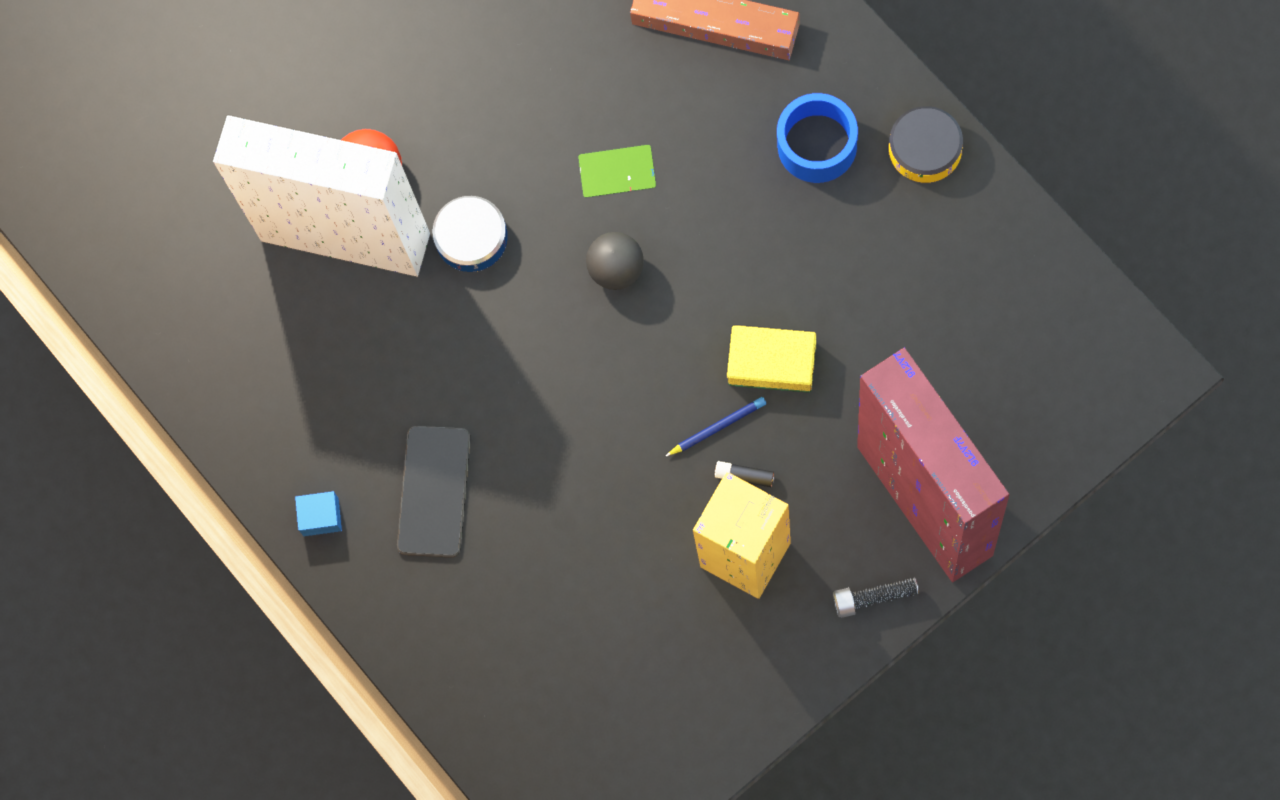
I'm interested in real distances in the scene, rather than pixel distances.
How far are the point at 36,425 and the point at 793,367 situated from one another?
57.80 inches

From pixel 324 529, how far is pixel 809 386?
576 mm

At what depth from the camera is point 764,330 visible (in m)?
3.228

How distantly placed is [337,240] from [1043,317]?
2.679 ft

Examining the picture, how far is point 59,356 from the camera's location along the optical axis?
110.23 inches

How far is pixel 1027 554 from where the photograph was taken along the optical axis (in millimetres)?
4065

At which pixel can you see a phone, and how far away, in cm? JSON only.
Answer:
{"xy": [433, 491], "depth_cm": 323.1}

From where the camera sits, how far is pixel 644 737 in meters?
3.149

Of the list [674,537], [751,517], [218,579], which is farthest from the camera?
[218,579]

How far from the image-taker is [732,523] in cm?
301.2

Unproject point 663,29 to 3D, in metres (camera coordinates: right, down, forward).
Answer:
(0.028, -0.441, 3.365)

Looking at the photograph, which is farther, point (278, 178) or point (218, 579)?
point (218, 579)

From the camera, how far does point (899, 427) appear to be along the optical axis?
9.568ft

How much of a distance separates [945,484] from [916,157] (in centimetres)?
52.5

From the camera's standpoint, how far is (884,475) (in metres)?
3.164

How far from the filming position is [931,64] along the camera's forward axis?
427.3 centimetres

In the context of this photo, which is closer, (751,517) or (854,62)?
(751,517)

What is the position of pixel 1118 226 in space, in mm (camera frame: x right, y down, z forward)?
(709, -257, 4187)
